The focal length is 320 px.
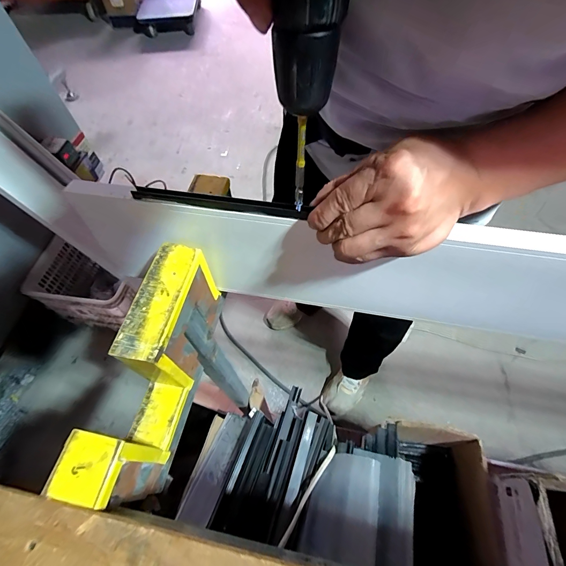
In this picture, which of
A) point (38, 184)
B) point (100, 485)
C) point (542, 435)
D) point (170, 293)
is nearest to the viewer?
point (100, 485)

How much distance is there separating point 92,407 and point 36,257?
1.884ft

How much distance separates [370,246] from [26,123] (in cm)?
131.9

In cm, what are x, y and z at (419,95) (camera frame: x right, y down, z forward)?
(10.8, -14.9, 25.4)

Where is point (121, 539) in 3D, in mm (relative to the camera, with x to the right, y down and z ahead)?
(-100, 160, 199)

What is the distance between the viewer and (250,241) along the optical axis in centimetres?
32.7

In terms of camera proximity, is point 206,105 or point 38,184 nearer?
point 38,184

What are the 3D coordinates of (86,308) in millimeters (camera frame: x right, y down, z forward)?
(-699, 92, 1137)

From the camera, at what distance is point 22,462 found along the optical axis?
1019mm

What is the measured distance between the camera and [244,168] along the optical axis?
177.0cm

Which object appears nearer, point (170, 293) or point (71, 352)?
point (170, 293)

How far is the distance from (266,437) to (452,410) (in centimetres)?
77.7

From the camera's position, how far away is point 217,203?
295mm

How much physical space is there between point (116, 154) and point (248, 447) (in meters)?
1.90

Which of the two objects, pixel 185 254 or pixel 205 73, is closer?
pixel 185 254

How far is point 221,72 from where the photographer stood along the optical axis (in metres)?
2.19

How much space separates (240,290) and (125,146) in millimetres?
1962

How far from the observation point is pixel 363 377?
1.05 meters

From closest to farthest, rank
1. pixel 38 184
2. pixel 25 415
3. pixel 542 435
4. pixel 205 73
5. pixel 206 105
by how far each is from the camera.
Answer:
pixel 38 184
pixel 542 435
pixel 25 415
pixel 206 105
pixel 205 73

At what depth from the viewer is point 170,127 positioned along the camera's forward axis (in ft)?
6.60

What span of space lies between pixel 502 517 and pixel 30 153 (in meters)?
1.27

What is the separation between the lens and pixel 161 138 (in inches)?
76.98

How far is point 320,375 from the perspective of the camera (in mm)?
1152
